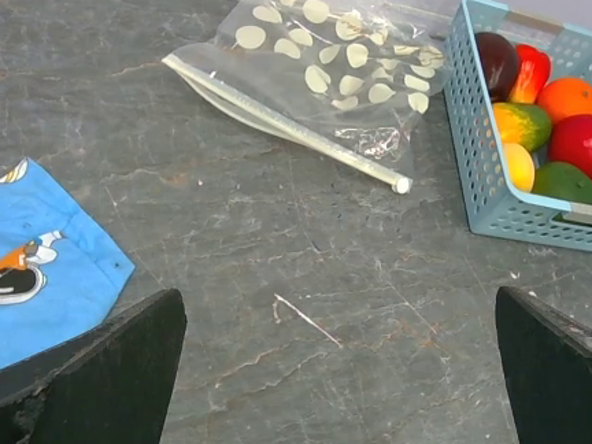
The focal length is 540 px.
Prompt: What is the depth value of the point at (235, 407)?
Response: It's about 384 mm away.

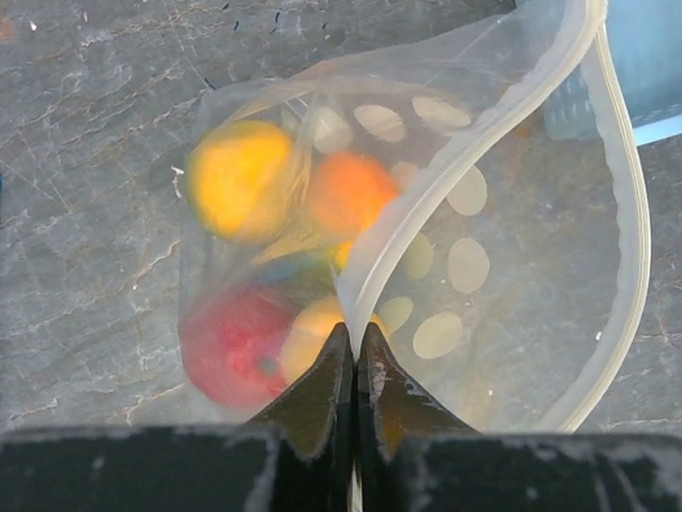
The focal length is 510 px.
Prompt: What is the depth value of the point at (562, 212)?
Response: It's about 376 mm away.

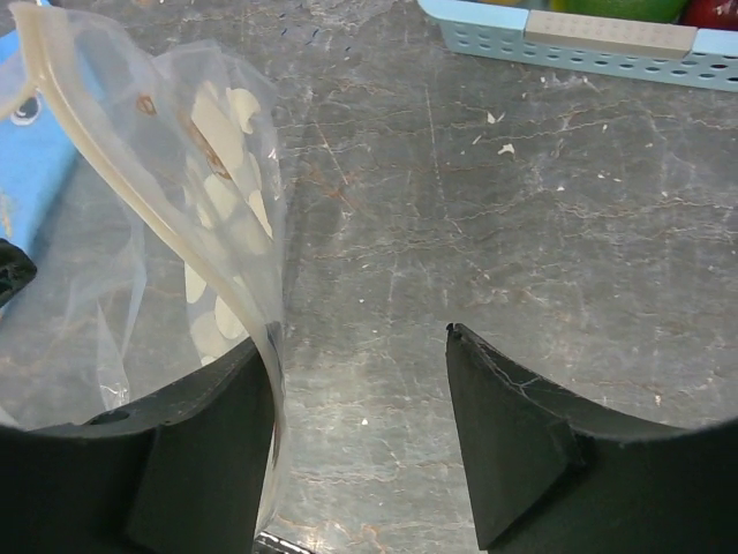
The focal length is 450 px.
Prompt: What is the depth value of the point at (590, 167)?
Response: It's about 304 mm away.

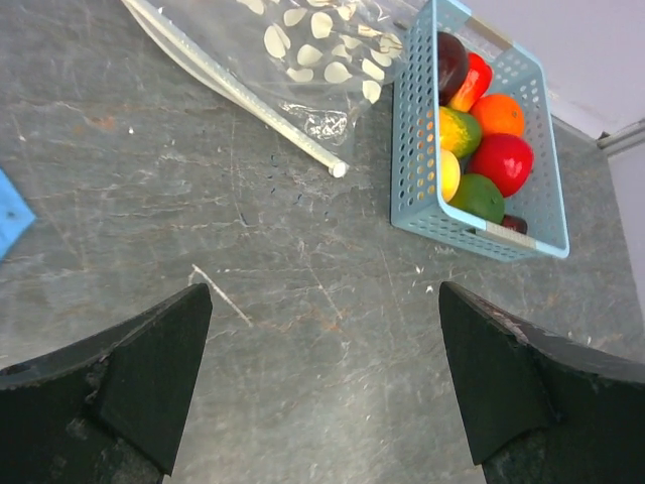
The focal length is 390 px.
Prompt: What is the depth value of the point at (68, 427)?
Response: It's about 67 mm away.

